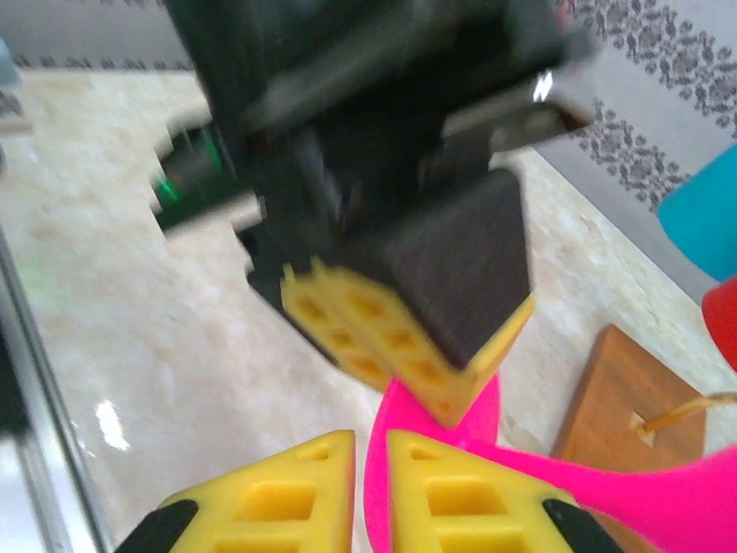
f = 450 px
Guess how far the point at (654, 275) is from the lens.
~626 mm
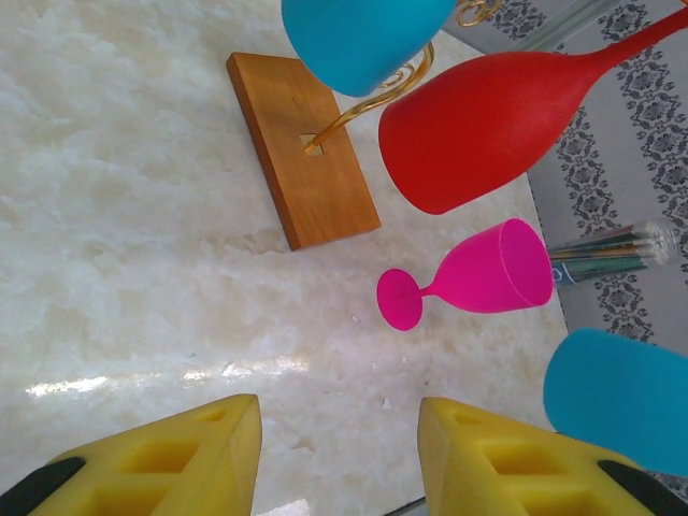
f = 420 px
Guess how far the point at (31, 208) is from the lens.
~302 mm
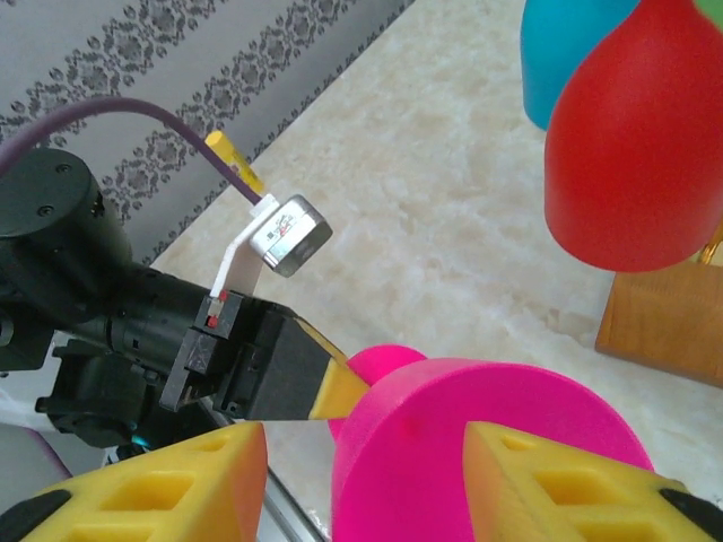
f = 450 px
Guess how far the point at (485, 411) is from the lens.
~154 mm
